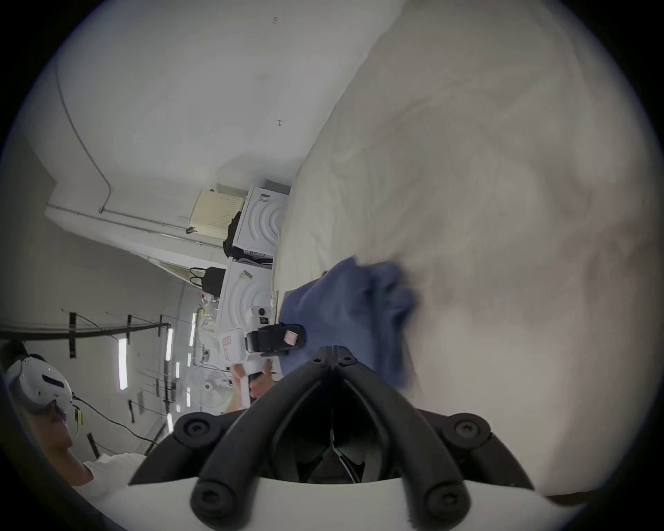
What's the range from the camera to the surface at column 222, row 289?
118.3 cm
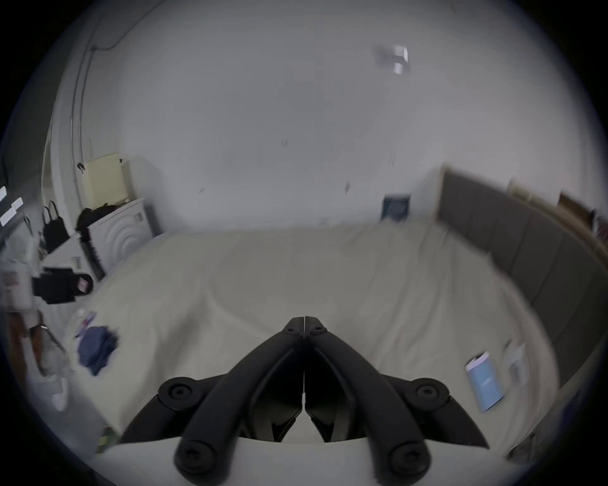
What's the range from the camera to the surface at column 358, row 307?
47.6 cm
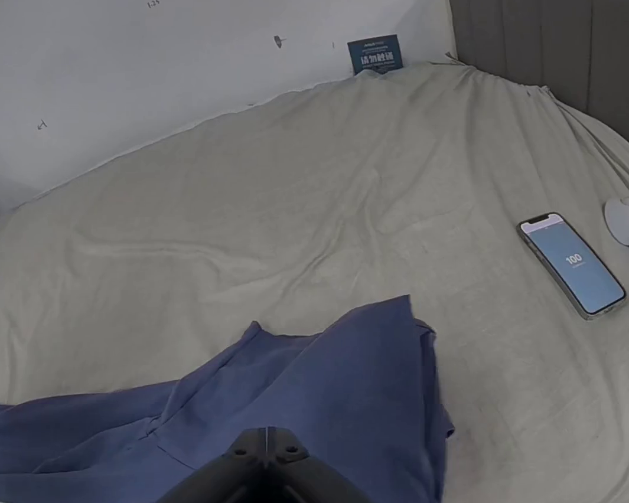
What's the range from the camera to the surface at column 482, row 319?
29.2 cm
